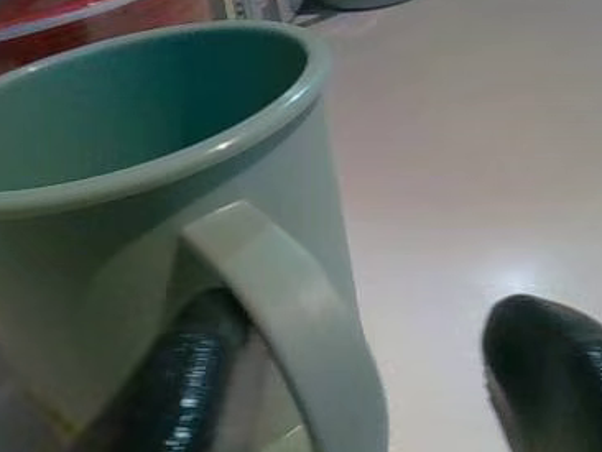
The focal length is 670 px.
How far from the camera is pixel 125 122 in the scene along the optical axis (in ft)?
0.573

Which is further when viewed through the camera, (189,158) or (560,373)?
(189,158)

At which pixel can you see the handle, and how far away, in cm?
(300, 355), 9.0 cm

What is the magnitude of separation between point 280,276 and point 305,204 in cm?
3.4

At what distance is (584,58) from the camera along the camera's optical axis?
31.4cm

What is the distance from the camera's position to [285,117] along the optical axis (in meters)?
0.113

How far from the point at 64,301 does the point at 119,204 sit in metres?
0.022

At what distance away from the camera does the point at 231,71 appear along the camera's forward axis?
164 millimetres

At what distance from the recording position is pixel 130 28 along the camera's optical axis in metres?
0.204

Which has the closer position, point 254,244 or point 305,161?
point 254,244

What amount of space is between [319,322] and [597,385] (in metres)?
0.038

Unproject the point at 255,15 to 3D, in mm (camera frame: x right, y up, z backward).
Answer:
(-25, 119, -384)

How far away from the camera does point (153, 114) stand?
0.573ft

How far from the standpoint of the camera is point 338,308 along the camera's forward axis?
0.095 metres

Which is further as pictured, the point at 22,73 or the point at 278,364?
the point at 22,73

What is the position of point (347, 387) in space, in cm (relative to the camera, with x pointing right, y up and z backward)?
(0.7, -2.3, -9.4)

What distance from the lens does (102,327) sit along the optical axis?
11.4 cm

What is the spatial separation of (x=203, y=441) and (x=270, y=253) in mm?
38
